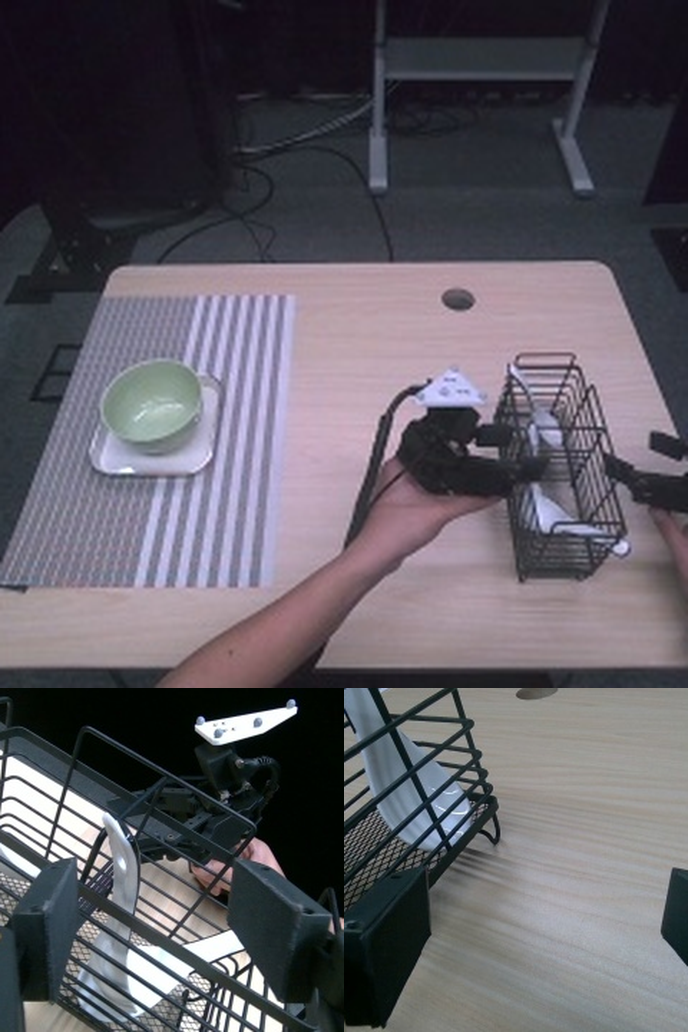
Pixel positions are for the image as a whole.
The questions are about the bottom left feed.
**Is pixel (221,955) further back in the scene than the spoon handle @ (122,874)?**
Yes.

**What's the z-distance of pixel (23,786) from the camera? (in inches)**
13.7 in.

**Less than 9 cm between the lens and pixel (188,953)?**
No.

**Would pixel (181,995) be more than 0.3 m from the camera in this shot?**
No.

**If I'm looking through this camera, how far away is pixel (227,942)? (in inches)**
7.6 in.

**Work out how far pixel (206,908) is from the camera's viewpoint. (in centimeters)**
34.1 cm.

